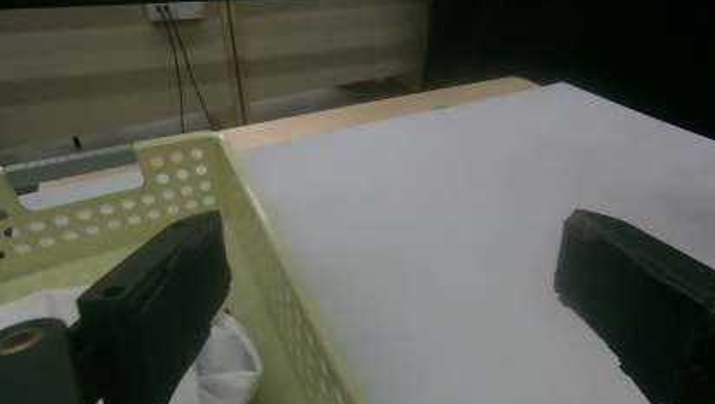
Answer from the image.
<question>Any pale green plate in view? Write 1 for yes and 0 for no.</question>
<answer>0</answer>
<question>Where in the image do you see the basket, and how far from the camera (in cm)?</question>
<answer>[184, 169], 30.8 centimetres</answer>
